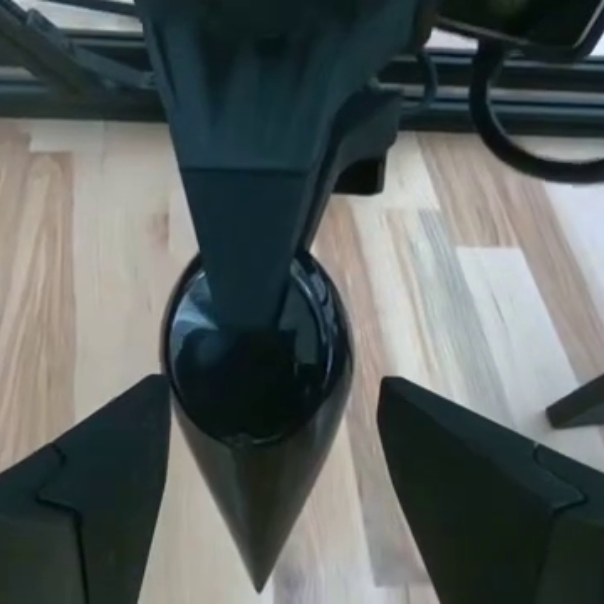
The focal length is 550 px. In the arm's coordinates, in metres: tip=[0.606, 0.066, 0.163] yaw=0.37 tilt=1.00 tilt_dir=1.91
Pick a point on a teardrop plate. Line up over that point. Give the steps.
Teardrop plate: at (254, 373)
Where the gripper would land: (276, 395)
Offset right in the picture ≈ -0.006 m
Offset up in the picture ≈ 0.001 m
Picture right, in the arm's axes = (cos(yaw), sin(yaw)) = (cos(0.37), sin(0.37)) = (0.932, 0.362)
Picture up, in the arm's axes = (-sin(yaw), cos(yaw)) = (-0.362, 0.932)
Move = offset right × picture right + offset up × picture up = -0.006 × (0.932, 0.362) + 0.001 × (-0.362, 0.932) = (-0.006, -0.001) m
New position = tip + move = (0.606, 0.066) + (-0.006, -0.001) = (0.600, 0.065) m
Length of the move = √((-0.006)² + (-0.001)²) = 0.006 m
Already lined up (within 0.02 m)? 0.006 < 0.02, so yes
